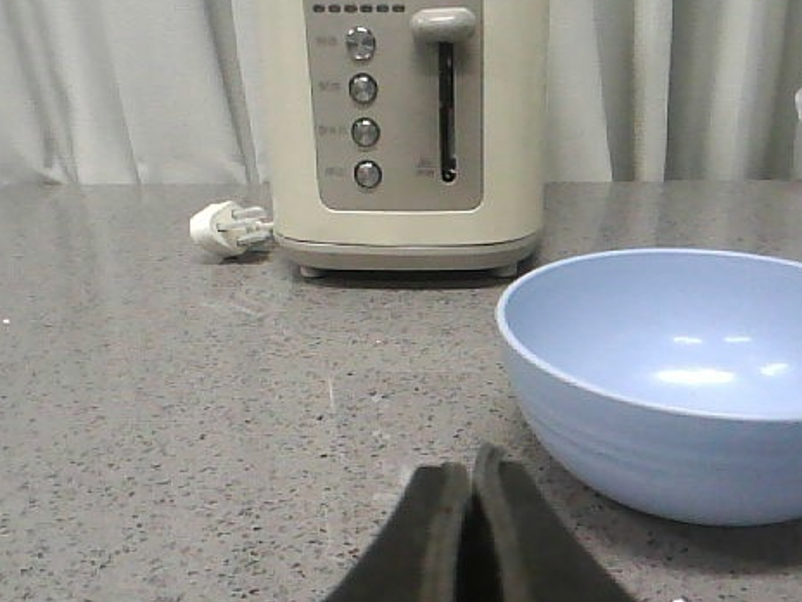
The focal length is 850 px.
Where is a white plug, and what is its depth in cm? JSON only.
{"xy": [229, 225], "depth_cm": 48.5}
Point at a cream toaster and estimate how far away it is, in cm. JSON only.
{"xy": [401, 102], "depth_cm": 40.8}
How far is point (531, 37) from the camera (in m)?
0.41
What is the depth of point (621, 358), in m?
0.33
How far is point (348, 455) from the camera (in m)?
0.30
